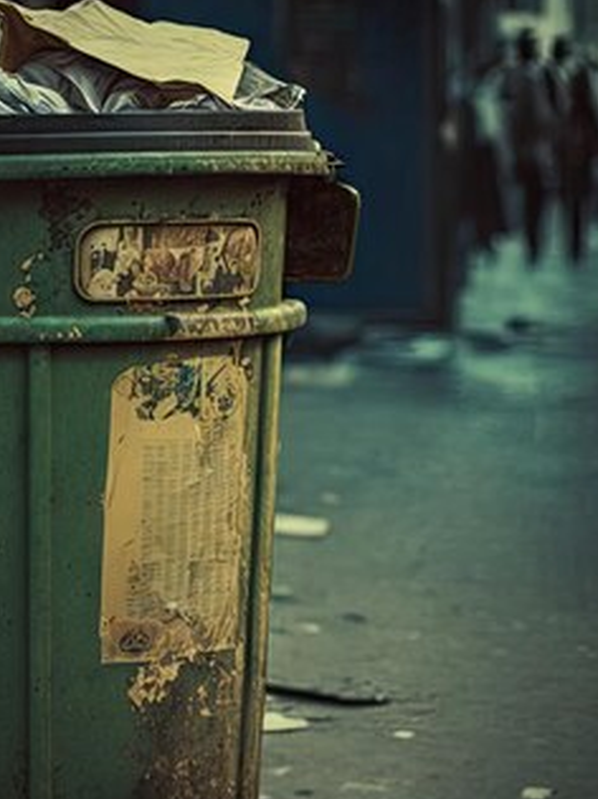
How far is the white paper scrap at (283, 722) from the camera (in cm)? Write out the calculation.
Edges: (263, 719), (309, 726)
Actual span ≈ 11.4 cm
Span in the image = √((309 − 263)² + (726 − 719)²) = 47 px
Focal length ≈ 2710 px
Depth = focal length × actual span ÷ span in the image = 2710 × 11.4 ÷ 47 = 657.3 cm
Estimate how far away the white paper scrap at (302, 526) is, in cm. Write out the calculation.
Edges: (274, 524), (331, 530)
Actual span ≈ 20.1 cm
Span in the image = √((331 − 274)² + (530 − 524)²) = 57 px
Depth = focal length × actual span ÷ span in the image = 2710 × 20.1 ÷ 57 = 955.6 cm
